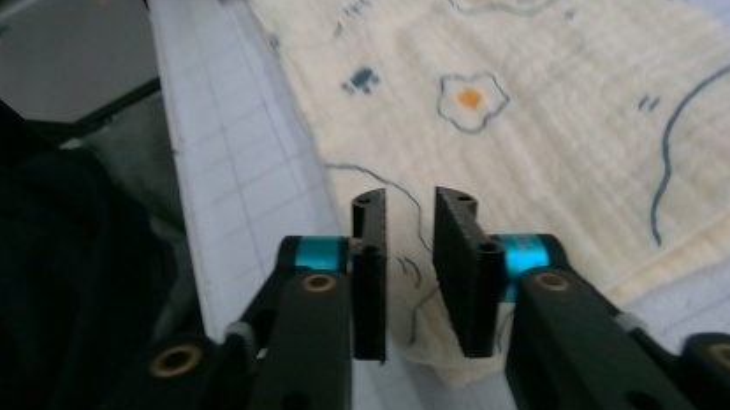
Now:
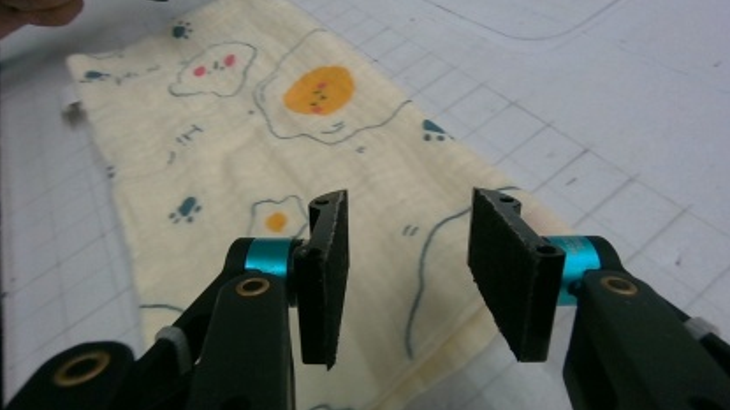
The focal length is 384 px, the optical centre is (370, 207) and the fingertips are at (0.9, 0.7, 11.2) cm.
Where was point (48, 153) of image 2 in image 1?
[199, 28]
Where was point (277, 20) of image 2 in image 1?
out of view
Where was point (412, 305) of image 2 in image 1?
[656, 188]
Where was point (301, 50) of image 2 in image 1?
out of view
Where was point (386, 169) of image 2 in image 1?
[607, 33]
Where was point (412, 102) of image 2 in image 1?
out of view
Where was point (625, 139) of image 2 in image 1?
out of view
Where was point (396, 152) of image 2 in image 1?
[620, 10]
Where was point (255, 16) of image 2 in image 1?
out of view
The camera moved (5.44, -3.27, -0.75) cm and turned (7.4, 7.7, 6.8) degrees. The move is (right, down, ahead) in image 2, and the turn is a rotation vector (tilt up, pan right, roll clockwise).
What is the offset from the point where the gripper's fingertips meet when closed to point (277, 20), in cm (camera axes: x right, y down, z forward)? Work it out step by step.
Match in image 1: out of view, so can't triangulate
Estimated depth ≈ 24.6 cm
Right of the camera = (x - centre x) · depth / focal length = (277 - 370) · 24.6 / 384 = -6.0 cm
Down from the camera = (y - centre y) · depth / focal length = (20 - 207) · 24.6 / 384 = -12.0 cm
From the fingertips = (right, down, depth) - fingertips = (-6.0, -12.0, 24.6) - (0.9, 0.7, 11.2) = (-6.9, -12.7, 13.4) cm
Between the fingers? no
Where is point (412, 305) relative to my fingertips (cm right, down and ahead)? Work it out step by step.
Match in image 1: (656, 188)
Lens distortion: small
With the camera's turn undone = (656, 188) rotated by (-7.4, -7.7, -6.8) degrees = (581, 209)
Parallax in x = 581 - 412 = 169 px
Pixels from centre = 581 - 370 = 211 px
Depth = (focal length · move right - pixels from centre · move ahead) / parallax = (384 · 5.44 - 211 · (-0.75)) / 169 = (2088.96 - (-158.25)) / 169 = 2247.21 / 169 = 13.3 cm
Right of the camera = (x - centre x) · depth / focal length = (412 - 370) · 13.3 / 384 = 1.5 cm
Down from the camera = (y - centre y) · depth / focal length = (305 - 207) · 13.3 / 384 = 3.4 cm
From the fingertips = (right, down, depth) - fingertips = (1.5, 3.4, 13.3) - (0.9, 0.7, 11.2) = (0.6, 2.7, 2.1) cm
Between the fingers? no
